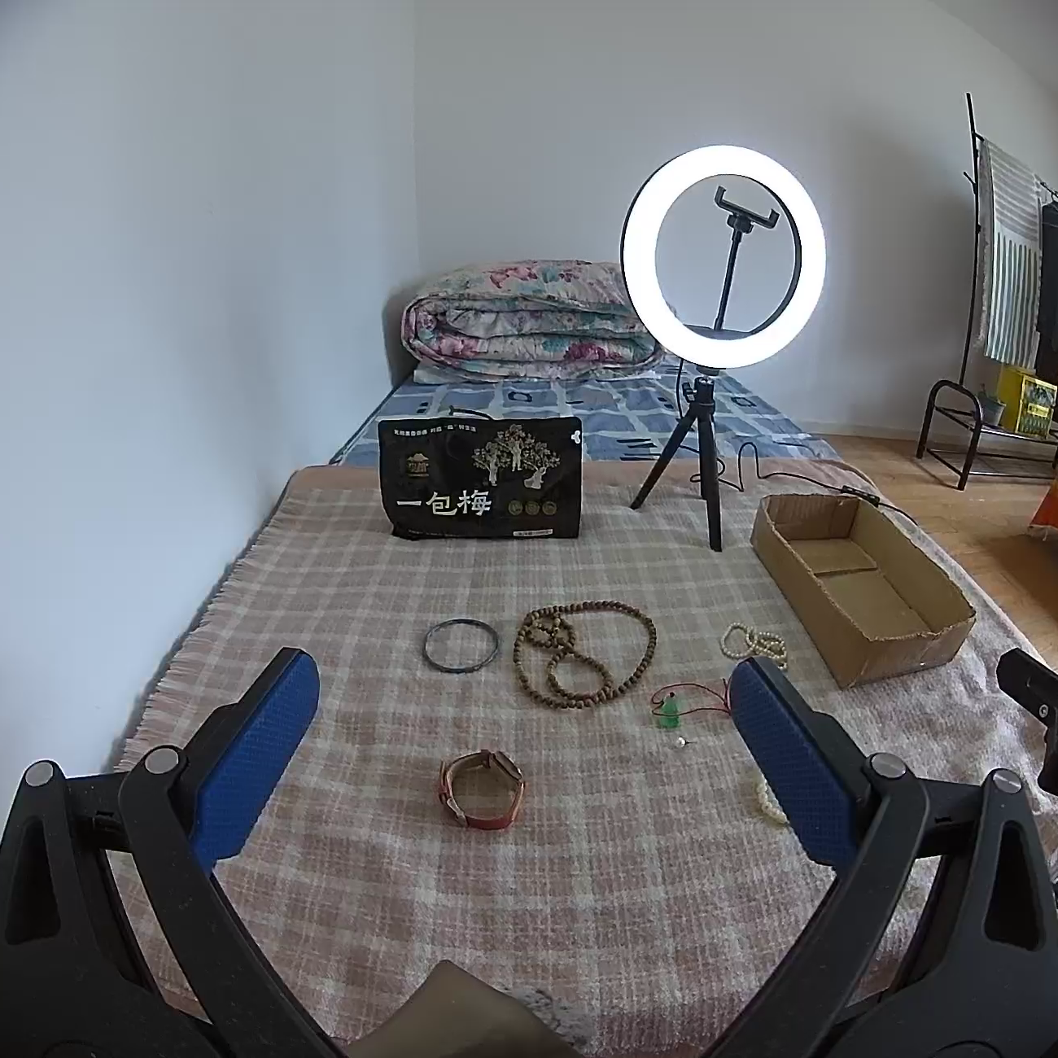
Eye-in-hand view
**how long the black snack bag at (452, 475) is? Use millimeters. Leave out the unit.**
233

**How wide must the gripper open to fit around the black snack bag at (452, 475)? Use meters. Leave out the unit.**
0.140

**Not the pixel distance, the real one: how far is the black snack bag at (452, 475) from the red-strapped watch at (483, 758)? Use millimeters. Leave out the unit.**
336

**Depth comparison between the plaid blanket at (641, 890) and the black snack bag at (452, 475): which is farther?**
black snack bag

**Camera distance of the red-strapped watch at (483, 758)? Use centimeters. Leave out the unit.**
32.3

